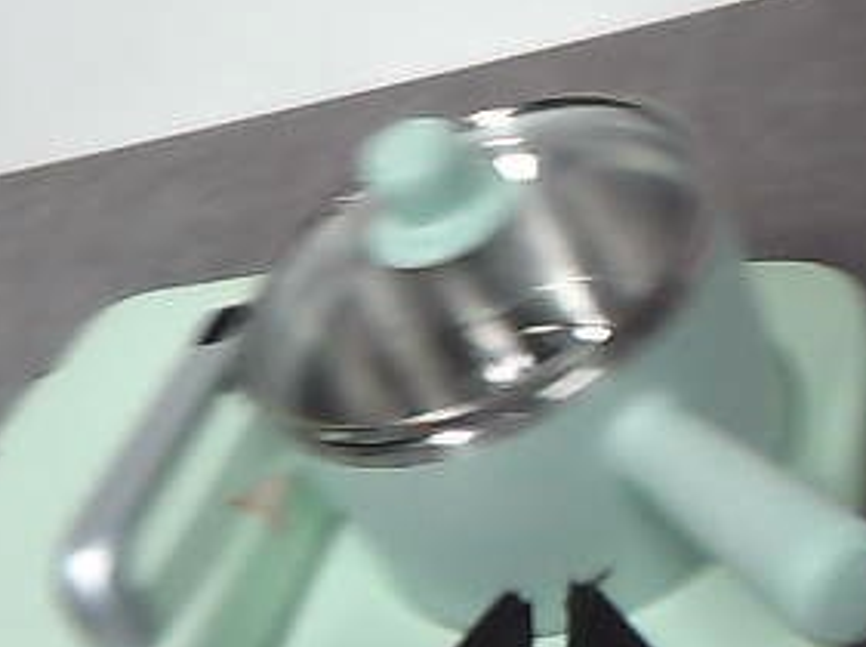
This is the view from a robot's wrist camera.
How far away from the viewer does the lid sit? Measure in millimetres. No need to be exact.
426
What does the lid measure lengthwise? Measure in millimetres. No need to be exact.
144
